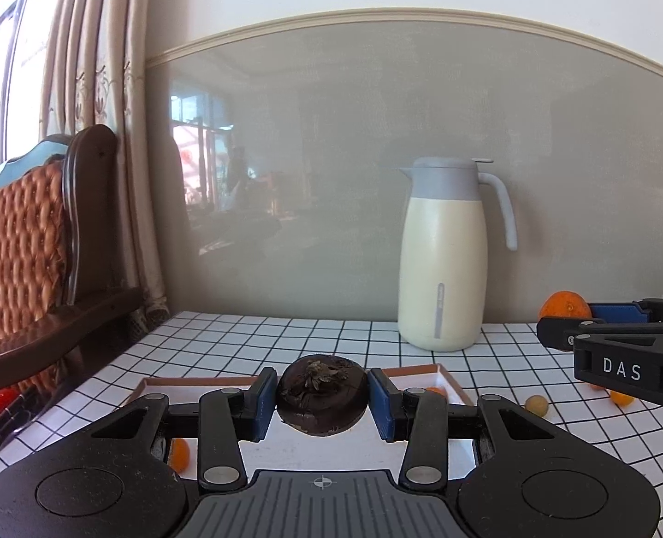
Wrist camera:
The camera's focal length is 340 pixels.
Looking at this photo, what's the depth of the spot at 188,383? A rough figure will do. The spot at 188,383 sits about 34 centimetres away.
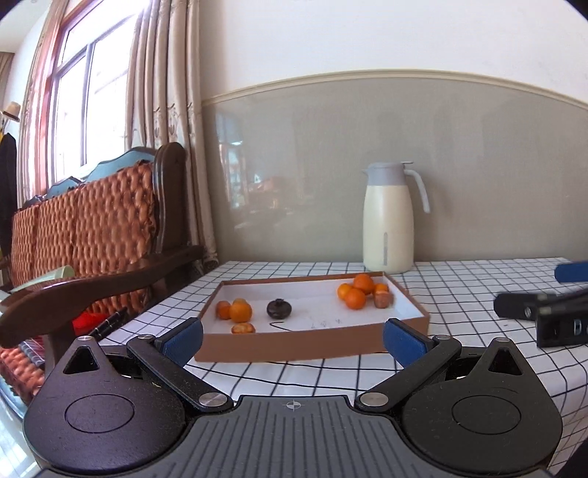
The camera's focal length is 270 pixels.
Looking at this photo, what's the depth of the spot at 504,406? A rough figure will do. The spot at 504,406 sits about 5 centimetres away.
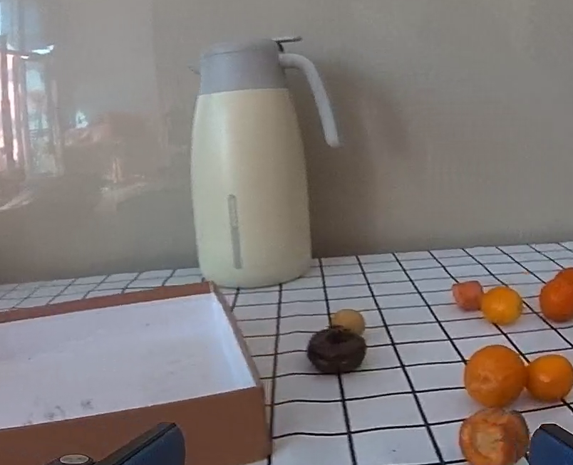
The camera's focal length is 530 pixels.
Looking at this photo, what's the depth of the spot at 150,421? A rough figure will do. The spot at 150,421 sits about 26 centimetres away.
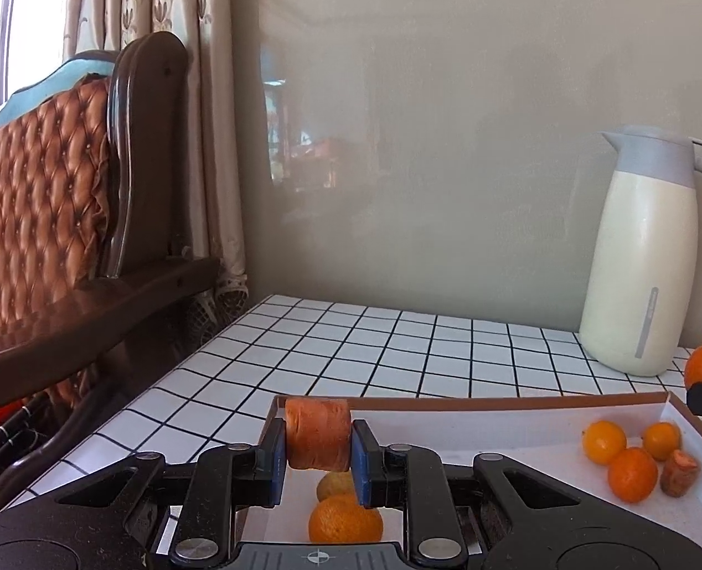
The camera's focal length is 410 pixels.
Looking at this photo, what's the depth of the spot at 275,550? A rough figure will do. The spot at 275,550 sits about 6 centimetres away.
